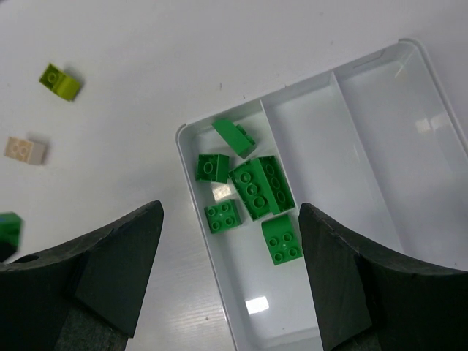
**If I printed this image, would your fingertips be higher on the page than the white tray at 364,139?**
no

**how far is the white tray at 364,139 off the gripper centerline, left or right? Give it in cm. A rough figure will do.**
right by 14 cm

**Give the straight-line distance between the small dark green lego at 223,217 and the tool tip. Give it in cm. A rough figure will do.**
17 cm

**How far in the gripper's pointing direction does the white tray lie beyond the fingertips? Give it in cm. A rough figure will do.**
15 cm

